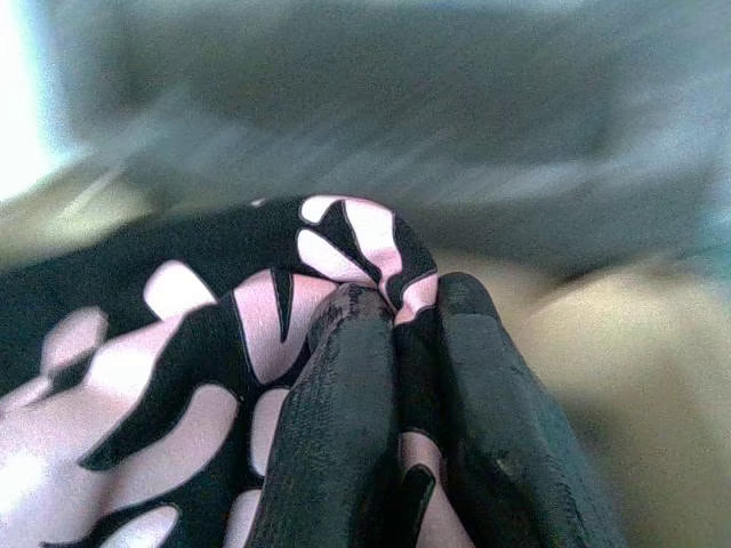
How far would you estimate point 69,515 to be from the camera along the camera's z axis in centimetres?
7.0

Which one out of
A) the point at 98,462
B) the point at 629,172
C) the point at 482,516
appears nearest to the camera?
the point at 482,516

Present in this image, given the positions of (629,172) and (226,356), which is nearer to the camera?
(226,356)

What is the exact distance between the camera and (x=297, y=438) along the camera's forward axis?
5.6 cm

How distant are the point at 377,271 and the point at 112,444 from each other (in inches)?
2.15

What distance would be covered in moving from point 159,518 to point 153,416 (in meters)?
0.016

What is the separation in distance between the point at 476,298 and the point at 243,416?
4.7cm

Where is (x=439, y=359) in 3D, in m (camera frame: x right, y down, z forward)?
(0.011, 0.014, 0.071)

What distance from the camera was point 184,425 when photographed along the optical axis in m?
0.080

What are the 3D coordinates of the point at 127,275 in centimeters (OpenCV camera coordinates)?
(-5.2, 0.2, 10.1)

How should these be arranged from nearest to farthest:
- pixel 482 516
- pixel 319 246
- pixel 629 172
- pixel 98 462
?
pixel 482 516 < pixel 98 462 < pixel 319 246 < pixel 629 172

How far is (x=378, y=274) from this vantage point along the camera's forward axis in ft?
0.300

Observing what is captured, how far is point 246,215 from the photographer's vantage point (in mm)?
104

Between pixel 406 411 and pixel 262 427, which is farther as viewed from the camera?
pixel 262 427

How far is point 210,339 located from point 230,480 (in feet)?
0.084

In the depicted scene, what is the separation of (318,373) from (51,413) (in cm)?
4.9

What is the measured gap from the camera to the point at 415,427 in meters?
0.061

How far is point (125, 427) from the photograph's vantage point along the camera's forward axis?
0.077 metres

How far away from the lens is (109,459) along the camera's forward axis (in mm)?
75

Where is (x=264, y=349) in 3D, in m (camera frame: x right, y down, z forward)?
(-0.020, 0.016, 0.090)

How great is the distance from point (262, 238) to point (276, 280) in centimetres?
1.2

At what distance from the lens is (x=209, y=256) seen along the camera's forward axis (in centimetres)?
10.2
